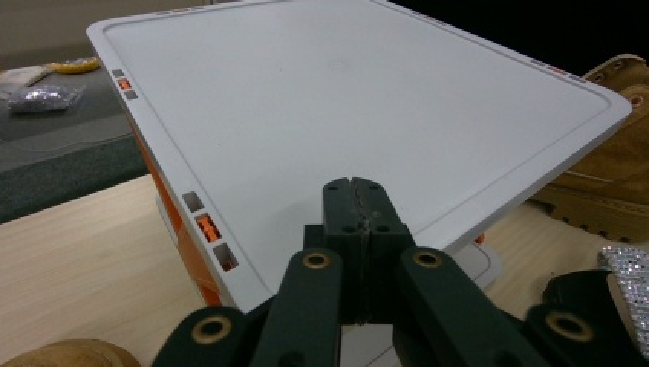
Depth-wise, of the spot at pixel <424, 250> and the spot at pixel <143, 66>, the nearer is the spot at pixel <424, 250>.
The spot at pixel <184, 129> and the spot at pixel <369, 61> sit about 126 millimeters from each other.
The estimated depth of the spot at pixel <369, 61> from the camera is 215 millimeters.
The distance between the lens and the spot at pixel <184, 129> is 148 millimeters.
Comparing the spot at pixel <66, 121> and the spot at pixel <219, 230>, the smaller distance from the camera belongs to the spot at pixel <219, 230>.
